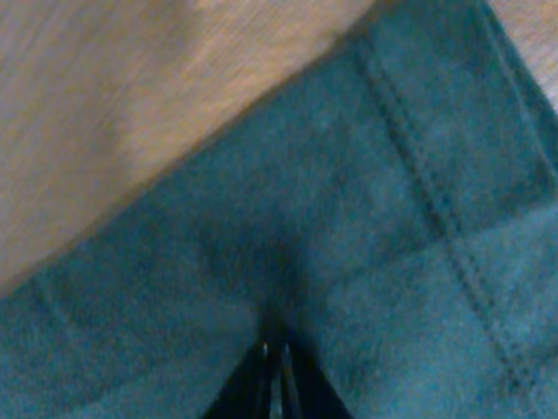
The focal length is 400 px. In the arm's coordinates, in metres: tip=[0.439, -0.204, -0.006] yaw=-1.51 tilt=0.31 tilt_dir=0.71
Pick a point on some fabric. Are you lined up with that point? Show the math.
Fabric: at (255, 243)
Spot straight below the gripper: (279, 352)
Error right in the image ≈ -0.006 m
Error up in the image ≈ 0.027 m
Image right, in the arm's axes = (cos(yaw), sin(yaw)) = (cos(-1.51), sin(-1.51)) = (0.061, -0.998)
Image up, in the arm's axes = (-sin(yaw), cos(yaw)) = (0.998, 0.061)
Move = error right × image right + error up × image up = -0.006 × (0.061, -0.998) + 0.027 × (0.998, 0.061) = (0.027, 0.008) m
New position = tip + move = (0.439, -0.204) + (0.027, 0.008) = (0.466, -0.196) m
Length of the move = √(0.027² + 0.008²) = 0.028 m
Lined up (within 0.02 m)? 0.028 ≥ 0.02, so no
